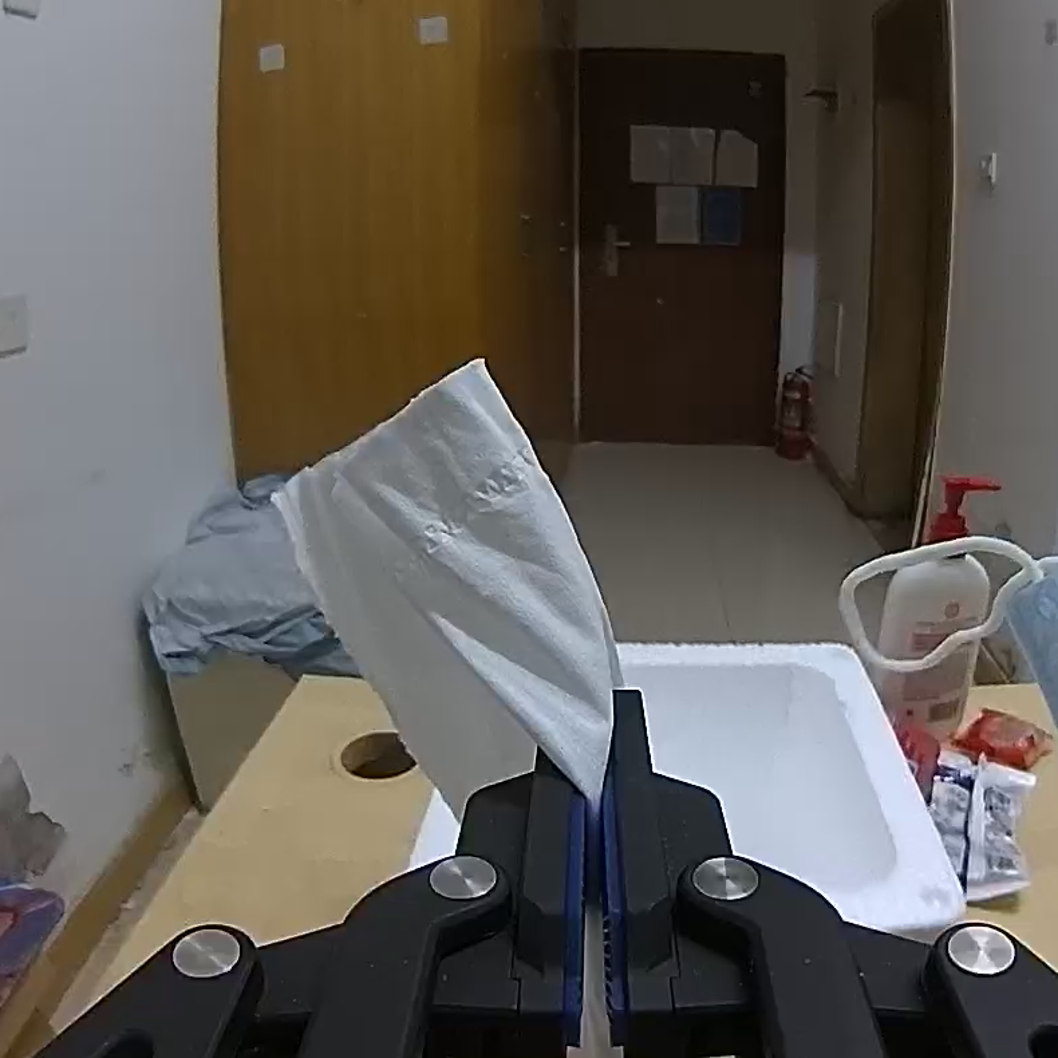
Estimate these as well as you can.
### If this were one lens of a stereo pair, which would show the larger disparity between left and right images: the white tissue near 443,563 or the small bottle near 934,599?
the white tissue

### If an editor dragged the two together until they overlapped, respecting occlusion by depth, which of the white tissue or the small bottle near 934,599 would stay fully visible?
the white tissue

### If someone named the wrong side of the white tissue for the small bottle near 934,599 from the camera's view, which side would a correction say: left or right?
right

### In the camera image, the small bottle near 934,599 is present on which side of the white tissue: left or right?
right

